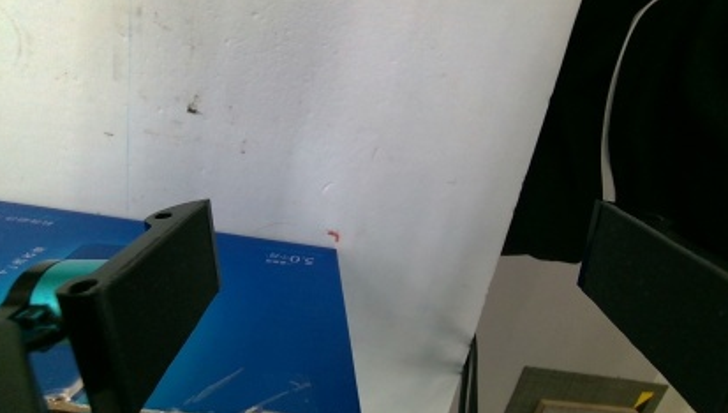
Input: Give me the range from the camera to the point at (372, 60). In mm, please.
Output: Around 266 millimetres.
Input: Can you tell how far the point at (460, 73) is from the camera? In mm, please.
Output: Around 278 millimetres.
Input: Give me the depth of the point at (85, 246). In mm, please.
Output: Around 226 millimetres.
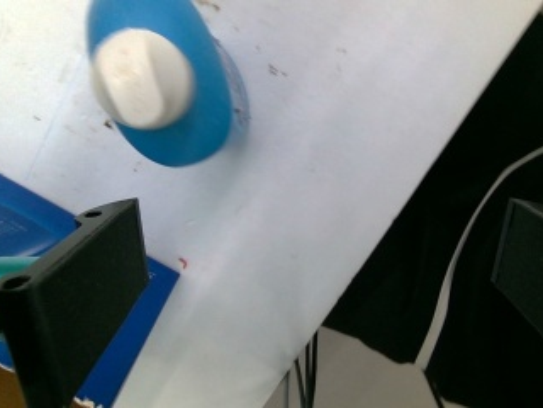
Input: Give me the range from the camera to the point at (503, 184). In mm, please.
Output: Around 413 millimetres.
Input: Can you tell how far the point at (418, 325) is from the camera? In mm, please.
Output: Around 453 millimetres.
Input: Give me the depth of the point at (246, 286). In mm, please.
Output: Around 351 millimetres.
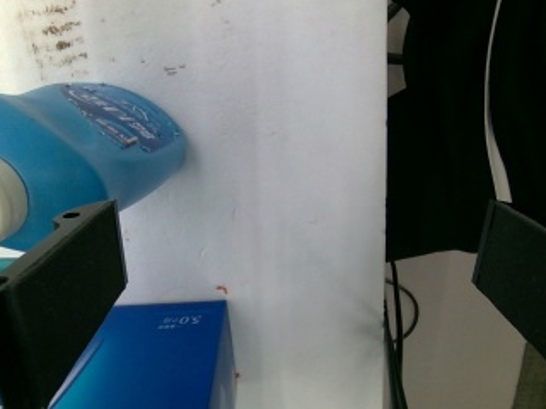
Input: Give me the range from the camera to the point at (325, 253). In mm, please.
Output: Around 326 millimetres.
Input: Can you tell how far the point at (323, 92) is from the camera? In mm, please.
Output: Around 284 millimetres.
Input: Give me the depth of the point at (82, 375). In mm, please.
Output: Around 253 millimetres.
